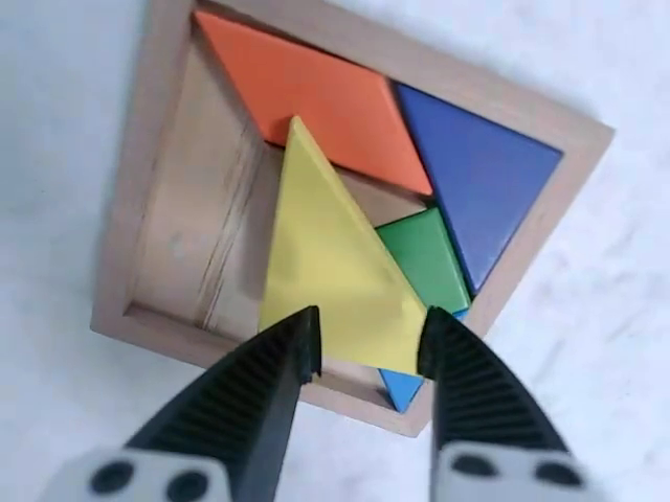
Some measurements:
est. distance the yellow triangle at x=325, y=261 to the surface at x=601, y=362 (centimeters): 11
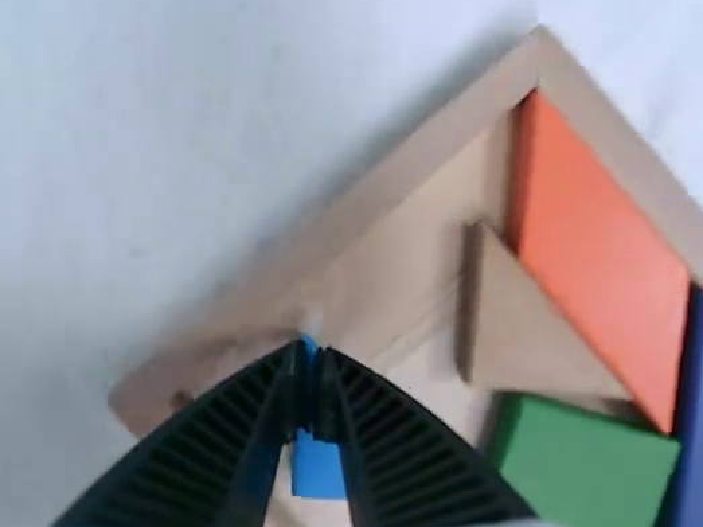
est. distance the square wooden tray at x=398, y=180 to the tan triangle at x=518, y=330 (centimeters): 4
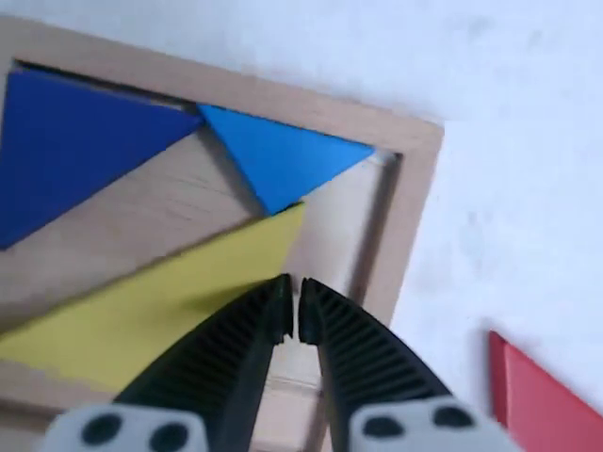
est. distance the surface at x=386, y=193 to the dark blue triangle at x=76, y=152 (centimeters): 9
